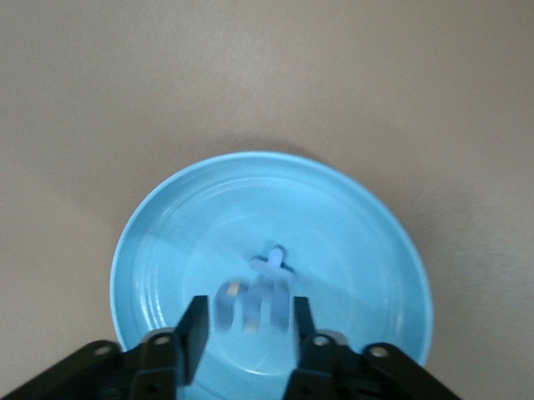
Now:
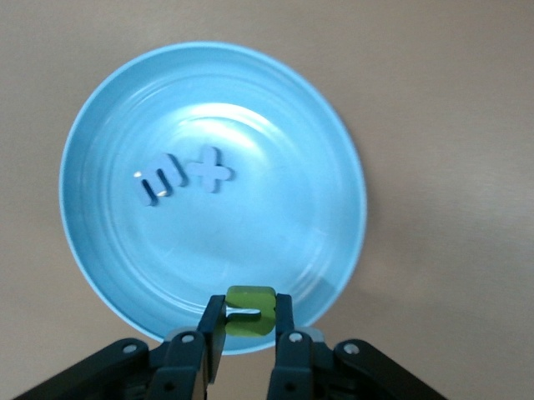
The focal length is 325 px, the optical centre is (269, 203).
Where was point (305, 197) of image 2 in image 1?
[361, 317]
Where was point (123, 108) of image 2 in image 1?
[197, 191]
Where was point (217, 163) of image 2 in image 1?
[281, 264]
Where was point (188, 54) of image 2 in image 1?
[282, 161]
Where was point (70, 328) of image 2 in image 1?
hidden
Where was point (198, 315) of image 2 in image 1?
[225, 399]
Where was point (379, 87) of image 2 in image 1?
[461, 231]
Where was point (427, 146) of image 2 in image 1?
[493, 296]
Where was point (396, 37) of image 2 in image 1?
[492, 188]
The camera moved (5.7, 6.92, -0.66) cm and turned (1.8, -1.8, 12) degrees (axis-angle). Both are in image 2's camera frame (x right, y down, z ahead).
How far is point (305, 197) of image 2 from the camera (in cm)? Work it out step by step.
In image 1: (361, 317)
Lens distortion: small
With the camera's turn undone = (361, 317) rotated by (-1.8, 1.8, -12) degrees = (396, 307)
Parallax in y = 307 - 197 = 110 px
Pixels from centre = 307 - 203 = 104 px
Depth = (focal length · move down - pixels from centre · move ahead) / parallax = (325 · 6.92 - 104 · (-0.66)) / 110 = (2249 - (-68.64)) / 110 = 2317.64 / 110 = 21.1 cm
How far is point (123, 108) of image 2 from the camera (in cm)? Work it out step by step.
In image 1: (197, 191)
Lens distortion: small
With the camera's turn undone = (197, 191) rotated by (-1.8, 1.8, -12) degrees = (208, 215)
Parallax in y = 215 - 108 = 107 px
Pixels from centre = 215 - 203 = 12 px
Depth = (focal length · move down - pixels from centre · move ahead) / parallax = (325 · 6.92 - 12 · (-0.66)) / 107 = (2249 - (-7.92)) / 107 = 2256.92 / 107 = 21.1 cm
